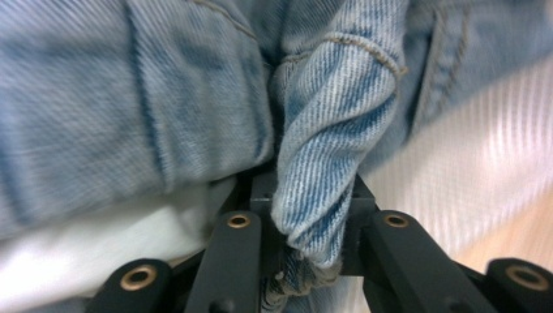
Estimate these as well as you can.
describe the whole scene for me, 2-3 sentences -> A close-up of light blue denim with visible seams, with a fold of it bunched up between black gripper fingers. White fabric shows on both sides of the denim. A pale tan surface is visible at the lower right, and parts of the image are blurry.
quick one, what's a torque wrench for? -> It tightens a bolt or nut to a set torque so it isn't too loose or too tight.
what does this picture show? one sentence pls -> A black gripper with brass-colored fasteners or holes is pinching a fold of light blue denim, with white cloth around it.
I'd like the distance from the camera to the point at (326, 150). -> ~2.7 inches
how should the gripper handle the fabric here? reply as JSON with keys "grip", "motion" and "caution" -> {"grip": "firm pinch on a bunched fold", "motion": "lift slowly and let the cloth hang free", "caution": "watch for loose folds catching on the fingers"}
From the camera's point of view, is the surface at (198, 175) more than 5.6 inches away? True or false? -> false
